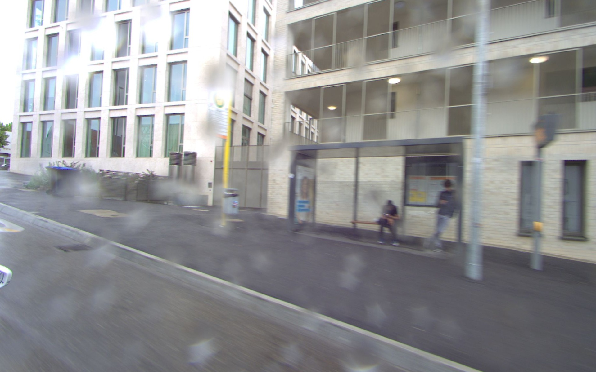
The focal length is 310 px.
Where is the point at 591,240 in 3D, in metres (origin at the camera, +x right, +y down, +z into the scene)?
(7.97, 1.20, 8.35)

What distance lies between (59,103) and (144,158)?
35.3 feet

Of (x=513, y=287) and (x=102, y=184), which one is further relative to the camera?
(x=102, y=184)

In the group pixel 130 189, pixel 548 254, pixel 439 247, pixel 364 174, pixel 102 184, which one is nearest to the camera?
pixel 439 247

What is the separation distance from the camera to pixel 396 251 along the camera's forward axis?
24.2 feet

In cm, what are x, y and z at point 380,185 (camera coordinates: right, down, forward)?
(249, -26, 937)

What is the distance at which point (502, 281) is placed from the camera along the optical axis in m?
5.60

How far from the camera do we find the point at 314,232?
9.63 meters

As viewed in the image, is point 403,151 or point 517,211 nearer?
point 403,151

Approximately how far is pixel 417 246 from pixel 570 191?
6.16 metres

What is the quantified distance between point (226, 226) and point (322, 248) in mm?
3163

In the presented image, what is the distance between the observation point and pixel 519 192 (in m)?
9.24

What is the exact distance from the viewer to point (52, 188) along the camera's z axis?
1167cm

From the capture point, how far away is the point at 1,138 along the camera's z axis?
2016 inches

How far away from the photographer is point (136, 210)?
9895 mm

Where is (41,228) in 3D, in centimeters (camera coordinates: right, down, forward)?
(-582, 74, 692)

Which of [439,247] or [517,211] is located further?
[517,211]

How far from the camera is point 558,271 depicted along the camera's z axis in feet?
22.6

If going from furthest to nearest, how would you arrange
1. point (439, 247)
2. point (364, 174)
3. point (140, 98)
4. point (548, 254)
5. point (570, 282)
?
point (140, 98), point (364, 174), point (548, 254), point (439, 247), point (570, 282)

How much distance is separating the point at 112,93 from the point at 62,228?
22.6 m

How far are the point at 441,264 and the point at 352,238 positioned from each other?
2.87 metres

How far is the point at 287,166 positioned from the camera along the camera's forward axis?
13.1 m

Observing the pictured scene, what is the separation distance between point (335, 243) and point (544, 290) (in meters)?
4.22
